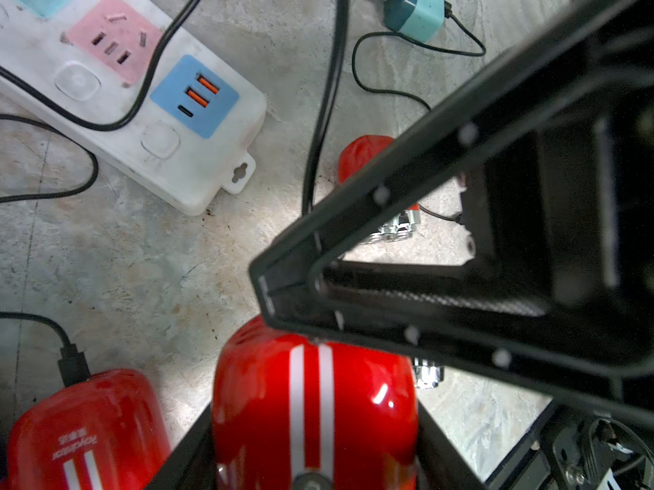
1. Please tell me the depth of the electric shaver at x=309, y=407 as seen from the camera. Give it in centimetres.
6.2 centimetres.
2. depth from camera for the white power strip at x=182, y=169
Give it in centimetres.
14.0 centimetres.
3. Report the depth value at pixel x=186, y=469. Give it in centimetres.
6.0 centimetres.
4. Pixel x=169, y=159 vs pixel x=198, y=307, which is nearer the lens?
Pixel x=169, y=159.
5. Determine whether pixel x=57, y=382 is positioned farther from the camera than pixel x=278, y=124. Answer yes or no.
No.
